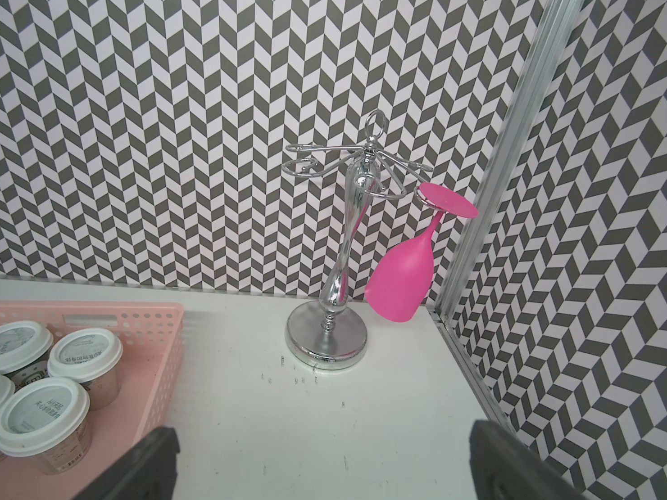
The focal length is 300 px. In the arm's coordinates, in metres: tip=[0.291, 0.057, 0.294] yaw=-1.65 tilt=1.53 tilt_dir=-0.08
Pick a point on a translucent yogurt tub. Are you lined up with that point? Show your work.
Translucent yogurt tub: pixel (40, 425)
Spot straight below the gripper: below the picture
Offset right in the picture: about -0.239 m
Offset up in the picture: about 0.124 m
Picture right, in the arm's axes = (cos(yaw), sin(yaw)) = (cos(-1.65), sin(-1.65)) = (-0.079, -0.997)
Picture up, in the arm's axes = (-sin(yaw), cos(yaw)) = (0.997, -0.079)
Move = offset right * picture right + offset up * picture up = -0.239 * (-0.079, -0.997) + 0.124 * (0.997, -0.079) = (0.143, 0.228) m
Target = tip + move = (0.291, 0.057) + (0.143, 0.228) = (0.434, 0.285) m
Length of the move = sqrt(0.143^2 + 0.228^2) = 0.269 m
Lined up (within 0.02 m)? 0.269 >= 0.02, so no
